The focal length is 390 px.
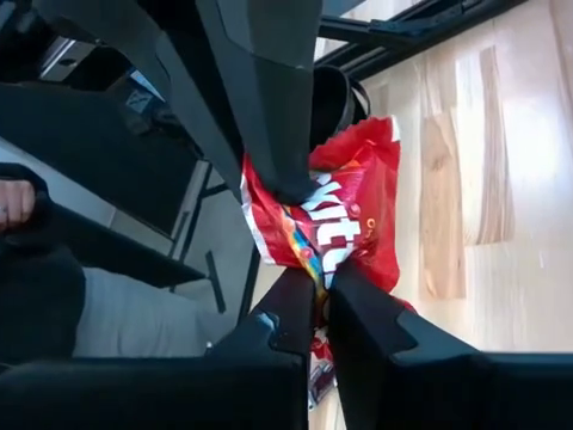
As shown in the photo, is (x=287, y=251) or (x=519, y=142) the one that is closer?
(x=287, y=251)

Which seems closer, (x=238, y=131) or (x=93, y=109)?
(x=238, y=131)

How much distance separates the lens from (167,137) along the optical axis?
0.746 m

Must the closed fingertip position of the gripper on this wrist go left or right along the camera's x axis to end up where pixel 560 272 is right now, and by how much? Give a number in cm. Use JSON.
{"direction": "right", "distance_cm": 19.6}

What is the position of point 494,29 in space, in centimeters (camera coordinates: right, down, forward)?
(23.7, -21.1, 43.4)

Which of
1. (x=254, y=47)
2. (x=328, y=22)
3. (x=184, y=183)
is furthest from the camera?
(x=184, y=183)

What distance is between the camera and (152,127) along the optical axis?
0.716 metres

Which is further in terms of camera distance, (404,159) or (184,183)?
(184,183)

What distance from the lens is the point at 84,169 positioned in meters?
2.172

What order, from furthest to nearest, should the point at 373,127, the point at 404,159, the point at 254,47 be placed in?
the point at 404,159 > the point at 373,127 > the point at 254,47

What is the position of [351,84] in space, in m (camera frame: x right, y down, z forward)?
(0.067, -0.134, 0.397)

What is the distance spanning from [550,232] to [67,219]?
1.761m

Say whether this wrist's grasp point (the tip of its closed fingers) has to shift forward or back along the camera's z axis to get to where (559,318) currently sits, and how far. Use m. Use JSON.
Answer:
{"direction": "forward", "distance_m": 0.168}

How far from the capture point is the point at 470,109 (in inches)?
16.13

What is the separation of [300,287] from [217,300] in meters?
1.980

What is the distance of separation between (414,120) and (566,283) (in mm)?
245

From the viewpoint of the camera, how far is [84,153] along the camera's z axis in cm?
218.0

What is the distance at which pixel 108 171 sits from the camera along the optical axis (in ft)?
7.452

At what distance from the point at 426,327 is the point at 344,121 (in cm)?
32.3

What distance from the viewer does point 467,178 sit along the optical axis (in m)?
0.377

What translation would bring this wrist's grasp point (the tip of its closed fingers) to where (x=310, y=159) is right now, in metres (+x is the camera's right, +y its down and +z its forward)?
(-0.004, -0.034, 0.004)

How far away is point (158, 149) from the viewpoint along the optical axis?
253.8 centimetres

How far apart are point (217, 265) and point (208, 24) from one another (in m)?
2.092

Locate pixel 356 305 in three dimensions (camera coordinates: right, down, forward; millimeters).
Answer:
(14, 18, 76)

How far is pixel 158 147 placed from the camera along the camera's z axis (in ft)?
8.333

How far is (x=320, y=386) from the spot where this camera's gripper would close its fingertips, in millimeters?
311

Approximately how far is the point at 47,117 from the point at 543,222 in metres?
2.343
